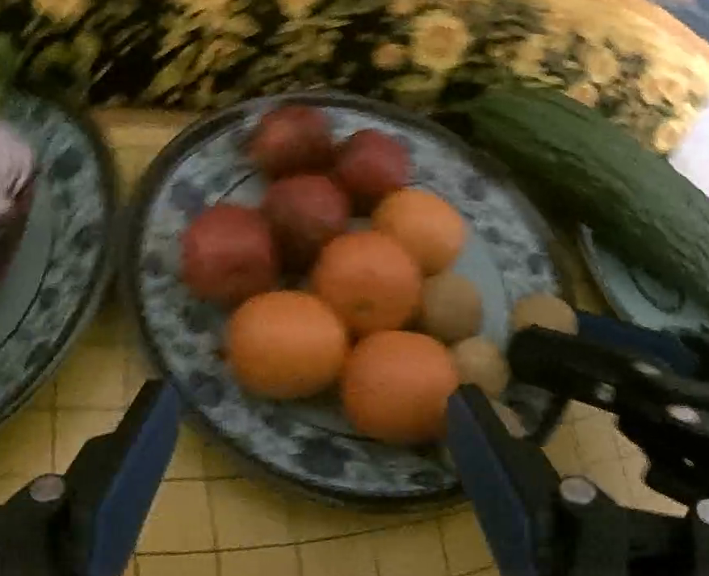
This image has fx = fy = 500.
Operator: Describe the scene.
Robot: A patterned plate of red, orange and brownish round fruits sits on a yellow checked surface, with black and blue gripper fingers in the foreground. A long green cucumber lies at the upper right, and part of another patterned plate shows at the left. Behind them is a yellow floral fabric or covering, and the image is somewhat blurry.
Operator: Report the depth value at the oranges at pixel (287,345). Give it in metres. Digits only.
Robot: 0.130
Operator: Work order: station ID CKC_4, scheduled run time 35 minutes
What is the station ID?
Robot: The station ID is CKC_4.
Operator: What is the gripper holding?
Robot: Nothing that can be seen
